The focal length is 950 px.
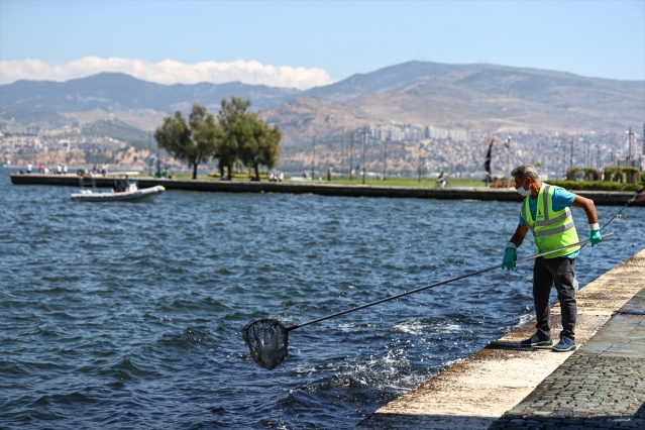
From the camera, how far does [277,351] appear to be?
10.1 m

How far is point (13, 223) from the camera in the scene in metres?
48.4

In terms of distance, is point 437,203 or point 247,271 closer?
point 247,271

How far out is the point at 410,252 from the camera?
32812 mm

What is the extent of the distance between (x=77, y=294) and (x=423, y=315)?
884cm

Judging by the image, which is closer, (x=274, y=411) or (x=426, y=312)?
(x=274, y=411)

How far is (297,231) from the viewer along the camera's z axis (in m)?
43.7

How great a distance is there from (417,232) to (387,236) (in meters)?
3.17

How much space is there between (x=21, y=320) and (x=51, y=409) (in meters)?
7.23

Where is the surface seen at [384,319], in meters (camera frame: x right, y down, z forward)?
(1.10, 1.87, 16.89)

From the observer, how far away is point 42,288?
899 inches

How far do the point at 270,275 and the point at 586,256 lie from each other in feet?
33.8

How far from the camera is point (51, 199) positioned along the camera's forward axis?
77812mm

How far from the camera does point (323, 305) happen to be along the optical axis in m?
19.6

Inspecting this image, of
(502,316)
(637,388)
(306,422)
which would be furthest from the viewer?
(502,316)

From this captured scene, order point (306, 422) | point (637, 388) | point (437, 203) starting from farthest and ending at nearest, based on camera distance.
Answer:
point (437, 203) > point (306, 422) > point (637, 388)

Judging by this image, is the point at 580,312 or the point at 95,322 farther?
the point at 95,322

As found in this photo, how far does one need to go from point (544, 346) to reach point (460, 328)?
536cm

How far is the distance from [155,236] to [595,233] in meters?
32.1

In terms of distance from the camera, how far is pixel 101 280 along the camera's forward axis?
24.8 metres

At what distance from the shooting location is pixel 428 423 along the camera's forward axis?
7.64 m

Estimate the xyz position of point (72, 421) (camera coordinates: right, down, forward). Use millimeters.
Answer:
(-2851, 2351, 10766)

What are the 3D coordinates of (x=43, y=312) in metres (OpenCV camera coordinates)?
(-5.63, 1.97, 19.09)
